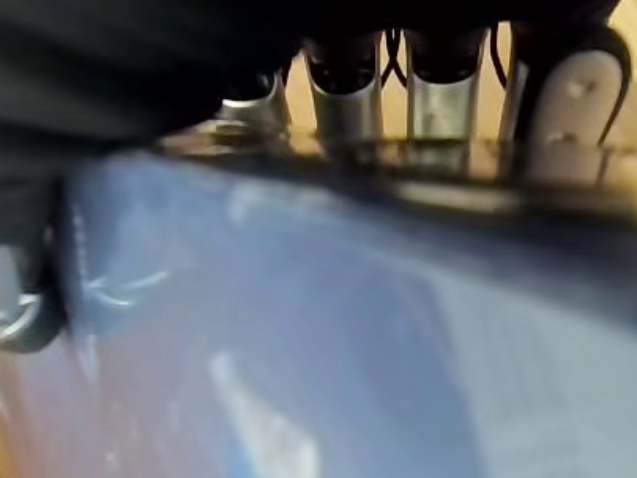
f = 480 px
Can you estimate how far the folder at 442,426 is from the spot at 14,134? About 6.8 cm
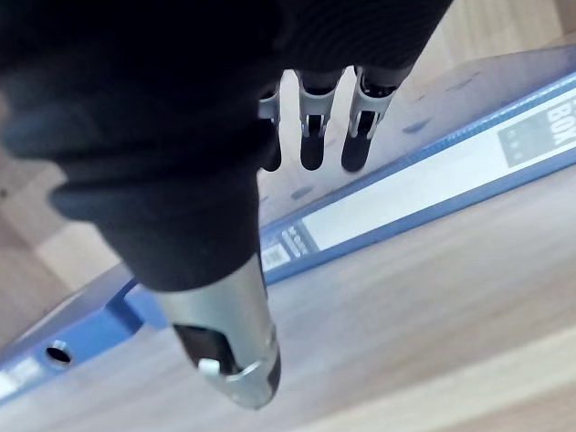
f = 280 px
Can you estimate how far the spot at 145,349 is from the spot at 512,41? About 51.8 cm
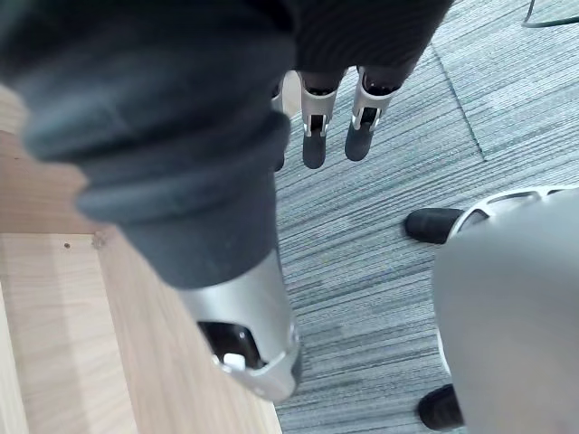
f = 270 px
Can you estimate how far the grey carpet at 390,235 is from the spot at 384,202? About 7.2 cm
